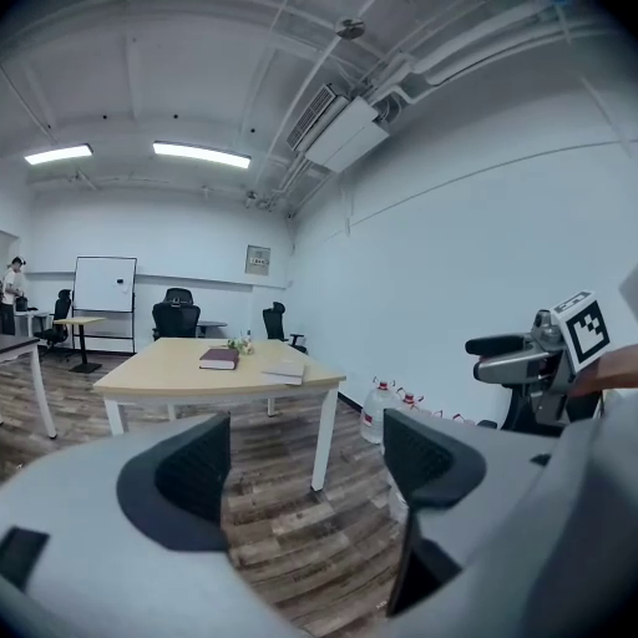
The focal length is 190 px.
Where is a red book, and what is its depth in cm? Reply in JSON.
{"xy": [218, 360], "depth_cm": 76.8}
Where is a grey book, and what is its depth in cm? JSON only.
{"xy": [284, 368], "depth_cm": 77.5}
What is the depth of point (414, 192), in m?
1.35
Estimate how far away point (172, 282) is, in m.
2.87
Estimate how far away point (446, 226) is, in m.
1.13
